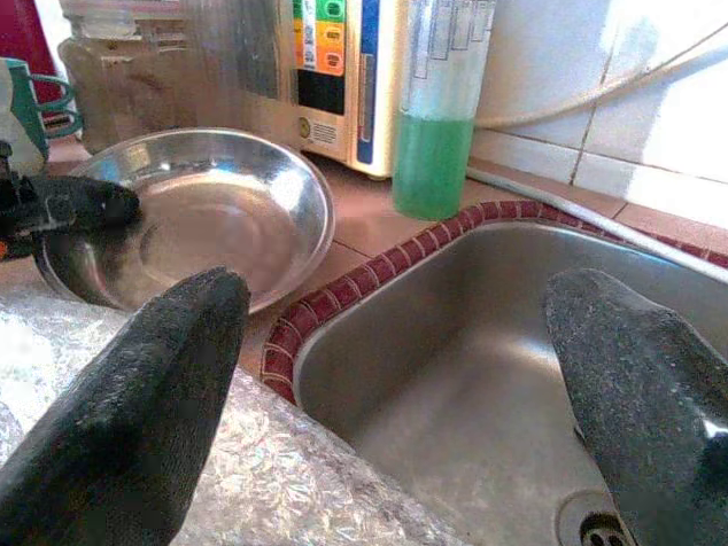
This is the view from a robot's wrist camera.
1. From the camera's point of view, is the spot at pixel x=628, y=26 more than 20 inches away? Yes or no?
no
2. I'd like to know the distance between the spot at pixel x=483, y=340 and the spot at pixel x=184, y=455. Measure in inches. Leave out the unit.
15.5
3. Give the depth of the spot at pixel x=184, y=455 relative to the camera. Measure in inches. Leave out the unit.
2.7
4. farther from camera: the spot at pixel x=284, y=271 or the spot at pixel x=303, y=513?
spot at pixel x=284, y=271
